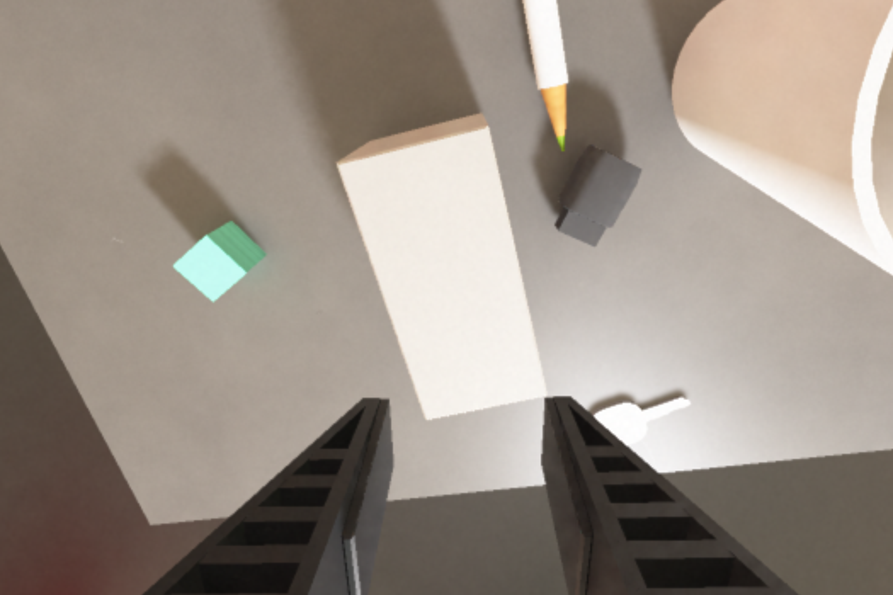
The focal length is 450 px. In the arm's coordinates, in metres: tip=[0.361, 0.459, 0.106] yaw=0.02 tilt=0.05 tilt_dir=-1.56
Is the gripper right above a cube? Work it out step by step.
Cube: pixel (220, 260)
Spot straight below the gripper: (466, 309)
Offset right in the picture ≈ -0.093 m
Offset up in the picture ≈ 0.005 m
Picture right, in the arm's axes = (cos(yaw), sin(yaw)) = (cos(0.02), sin(0.02)) = (1.000, 0.020)
Picture up, in the arm's axes = (-sin(yaw), cos(yaw)) = (-0.020, 1.000)
Move = offset right × picture right + offset up × picture up = -0.093 × (1.000, 0.020) + 0.005 × (-0.020, 1.000) = (-0.093, 0.003) m
Goal = tip + move = (0.361, 0.459) + (-0.093, 0.003) = (0.268, 0.462) m
Length of the move = √((-0.093)² + 0.003²) = 0.093 m
Lined up (within 0.02 m)? 0.093 ≥ 0.02, so no
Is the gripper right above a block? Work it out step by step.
Block: pixel (446, 264)
Spot straight below the gripper: (466, 309)
Offset right in the picture ≈ -0.007 m
Offset up in the picture ≈ 0.015 m
Picture right, in the arm's axes = (cos(yaw), sin(yaw)) = (cos(0.02), sin(0.02)) = (1.000, 0.020)
Picture up, in the arm's axes = (-sin(yaw), cos(yaw)) = (-0.020, 1.000)
Move = offset right × picture right + offset up × picture up = -0.007 × (1.000, 0.020) + 0.015 × (-0.020, 1.000) = (-0.007, 0.015) m
Goal = tip + move = (0.361, 0.459) + (-0.007, 0.015) = (0.354, 0.474) m
Length of the move = √((-0.007)² + 0.015²) = 0.017 m
Lined up (within 0.02 m)? 0.017 < 0.02, so yes
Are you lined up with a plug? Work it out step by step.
Plug: pixel (596, 194)
Spot straight below the gripper: (466, 309)
Offset right in the picture ≈ 0.047 m
Offset up in the picture ≈ 0.029 m
Picture right, in the arm's axes = (cos(yaw), sin(yaw)) = (cos(0.02), sin(0.02)) = (1.000, 0.020)
Picture up, in the arm's axes = (-sin(yaw), cos(yaw)) = (-0.020, 1.000)
Move = offset right × picture right + offset up × picture up = 0.047 × (1.000, 0.020) + 0.029 × (-0.020, 1.000) = (0.046, 0.030) m
Goal = tip + move = (0.361, 0.459) + (0.046, 0.030) = (0.407, 0.489) m
Length of the move = √(0.046² + 0.030²) = 0.055 m
Lined up (within 0.02 m)? 0.055 ≥ 0.02, so no
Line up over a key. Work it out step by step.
Key: pixel (633, 417)
Spot straight below the gripper: (466, 309)
Offset right in the picture ≈ 0.080 m
Offset up in the picture ≈ -0.085 m
Picture right, in the arm's axes = (cos(yaw), sin(yaw)) = (cos(0.02), sin(0.02)) = (1.000, 0.020)
Picture up, in the arm's axes = (-sin(yaw), cos(yaw)) = (-0.020, 1.000)
Move = offset right × picture right + offset up × picture up = 0.080 × (1.000, 0.020) + (-0.085) × (-0.020, 1.000) = (0.082, -0.083) m
Goal = tip + move = (0.361, 0.459) + (0.082, -0.083) = (0.443, 0.376) m
Length of the move = √(0.082² + (-0.083)²) = 0.117 m
Already lined up (within 0.02 m)? 0.117 ≥ 0.02, so no
